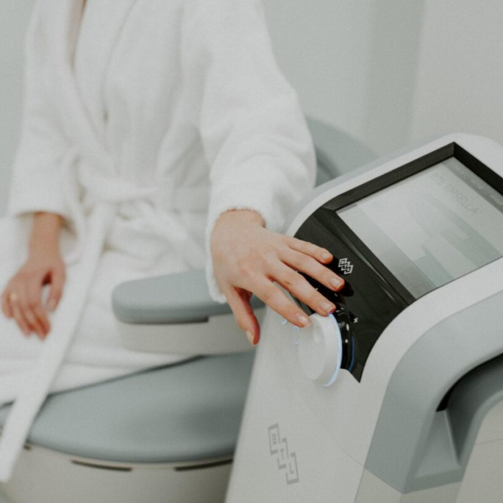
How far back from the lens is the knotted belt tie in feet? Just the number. 4.9
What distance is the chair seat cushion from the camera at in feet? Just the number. 4.6
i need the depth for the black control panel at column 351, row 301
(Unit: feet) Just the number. 3.1
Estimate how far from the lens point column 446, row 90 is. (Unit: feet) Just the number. 4.5
